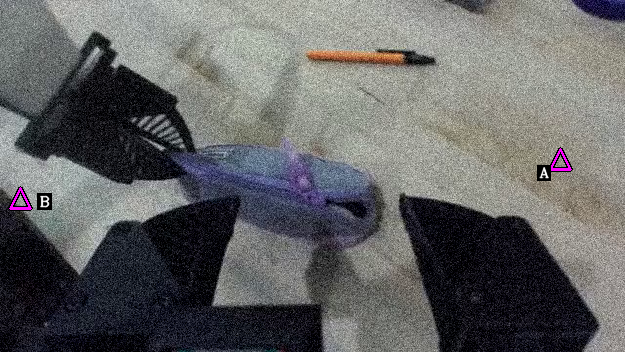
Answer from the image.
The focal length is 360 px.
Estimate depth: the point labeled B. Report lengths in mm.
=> roughly 484 millimeters
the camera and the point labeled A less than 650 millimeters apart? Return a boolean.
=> true
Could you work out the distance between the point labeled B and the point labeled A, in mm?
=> roughly 653 millimeters
